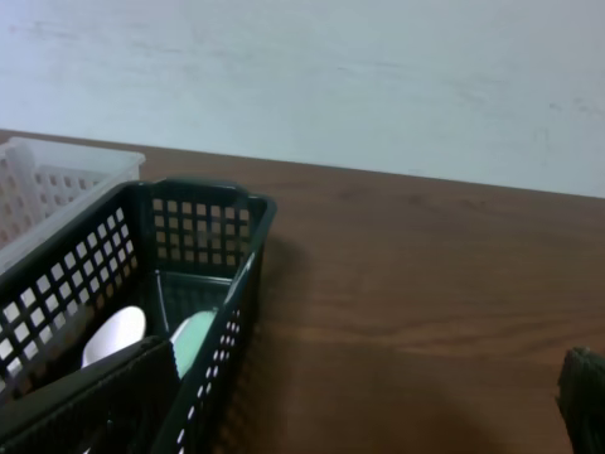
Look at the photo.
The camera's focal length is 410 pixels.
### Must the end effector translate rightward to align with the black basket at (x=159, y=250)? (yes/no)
No.

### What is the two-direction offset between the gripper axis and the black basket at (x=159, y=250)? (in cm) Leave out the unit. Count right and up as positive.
(-18.1, -9.6)

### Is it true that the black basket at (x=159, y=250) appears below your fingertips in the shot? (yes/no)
No.

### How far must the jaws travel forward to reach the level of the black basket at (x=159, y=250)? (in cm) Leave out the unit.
24.2

